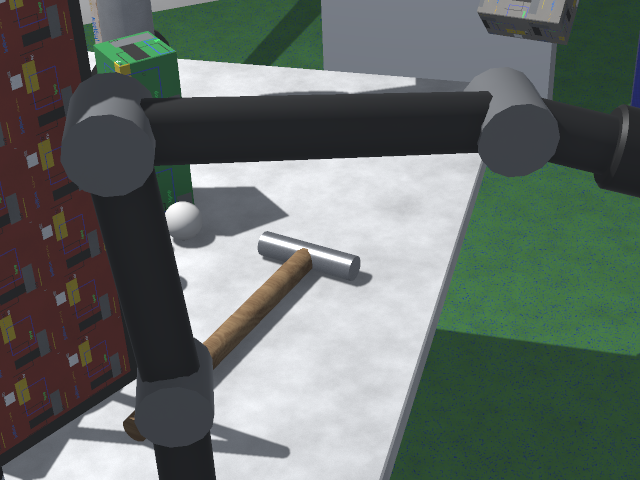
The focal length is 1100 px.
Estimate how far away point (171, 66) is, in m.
1.161
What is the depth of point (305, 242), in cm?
115.7
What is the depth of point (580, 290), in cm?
215.5
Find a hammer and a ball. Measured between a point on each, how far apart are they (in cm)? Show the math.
Hammer: pixel (271, 293), depth ≈ 108.7 cm
Ball: pixel (183, 220), depth ≈ 119.0 cm
Gap in the image plane ≈ 12.4 cm
Depth gap = 119.0 - 108.7 = 10.3 cm
Total distance = √(gap in the image plane² + depth gap²) = √(12.4² + 10.3²) = 16.1 cm
